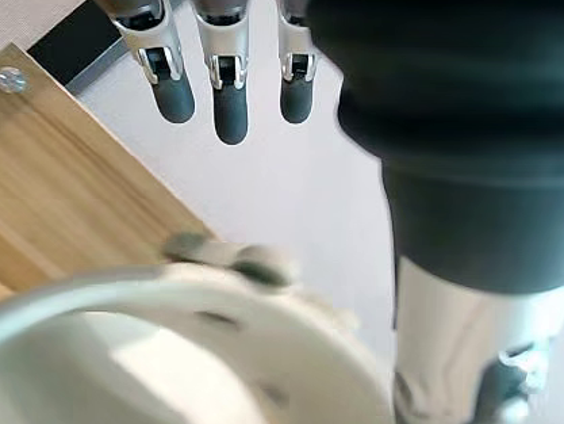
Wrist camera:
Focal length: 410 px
1. Which is closest to the camera between pixel column 69, row 321 and pixel column 405, row 188? Format: JSON
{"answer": "pixel column 405, row 188"}
2. Please report the distance between the lens and pixel column 514, row 386. Report lengths in inches. No need to be exact. Format: JSON
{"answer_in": 3}
3. How far off is pixel column 326, row 346 from whoever took this picture? Report lengths in inches. No need to be exact. Format: JSON
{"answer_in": 5}
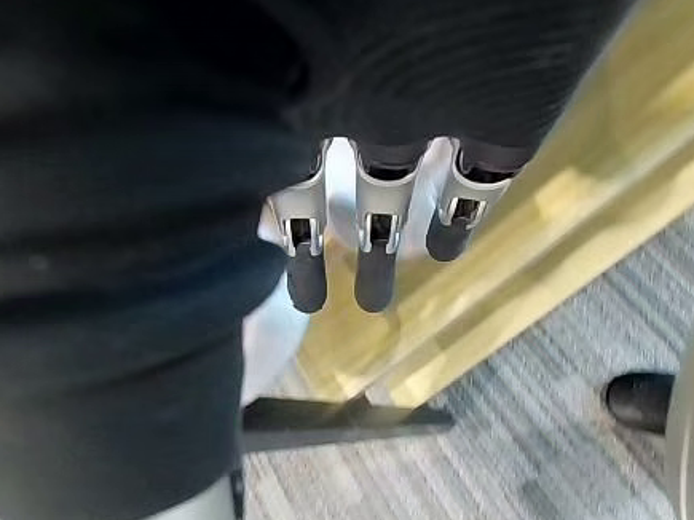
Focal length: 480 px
4. Which is closest to the camera between pixel column 457, row 196 and pixel column 153, row 313? Format: JSON
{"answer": "pixel column 153, row 313"}
5. Please report the distance between the lens and pixel column 420, row 397. Report lengths in inches. No need to be exact. Format: JSON
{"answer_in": 21}
6. How far off is pixel column 460, row 423 from whoever took this picture? Report lengths in inches. No need to be exact. Format: JSON
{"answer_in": 23}
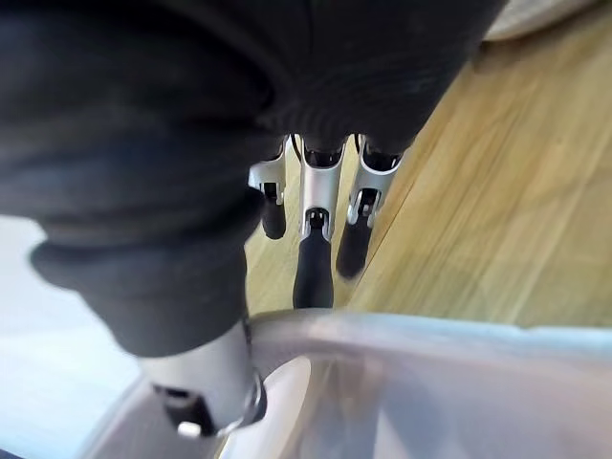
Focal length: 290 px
7. Which is closest to the camera between pixel column 208, row 100 and pixel column 477, row 396? Format: JSON
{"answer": "pixel column 208, row 100"}
8. Please report the distance between the lens and pixel column 308, row 280. Report lengths in inches. No need to be exact. Format: JSON
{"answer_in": 6}
9. How far off is pixel column 540, row 102 from whoever took this picture? Report lengths in inches. No need to be exact. Format: JSON
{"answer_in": 5}
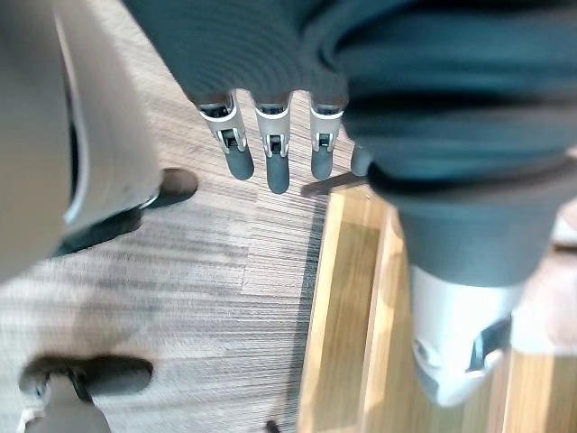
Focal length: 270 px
10. Which is closest to the camera between pixel column 59, row 225 and pixel column 113, row 158? Format: JSON
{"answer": "pixel column 59, row 225"}
11. Please report the distance between the lens and pixel column 200, row 179. Report lengths in inches. No need to be exact. Format: JSON
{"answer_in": 21}
12. How far off is pixel column 382, row 302 from whoever took this picture? Report lengths in inches. No need to be exact. Format: JSON
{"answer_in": 15}
